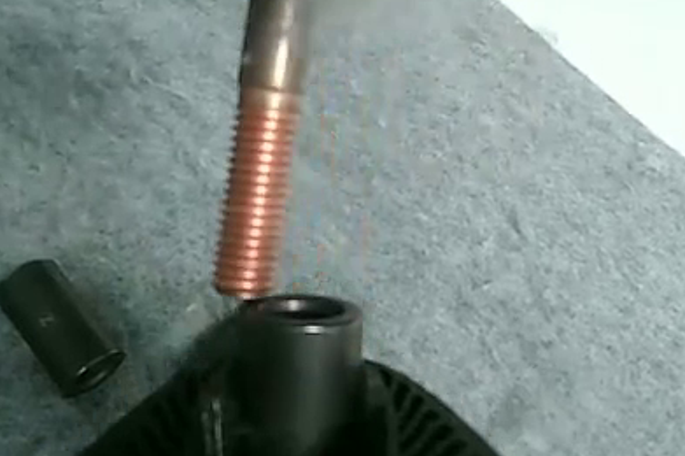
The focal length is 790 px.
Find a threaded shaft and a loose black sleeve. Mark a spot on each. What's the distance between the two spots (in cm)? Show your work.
Threaded shaft: at (260, 181), depth ≈ 11.7 cm
Loose black sleeve: at (62, 325), depth ≈ 20.1 cm
Gap in the image plane ≈ 6.7 cm
Depth gap = 20.1 - 11.7 = 8.4 cm
Straight-line distance = √(gap in the image plane² + depth gap²) = √(6.7² + 8.4²) = 10.7 cm
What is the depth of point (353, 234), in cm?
28.6
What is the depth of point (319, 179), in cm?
29.7
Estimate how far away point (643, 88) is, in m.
0.455
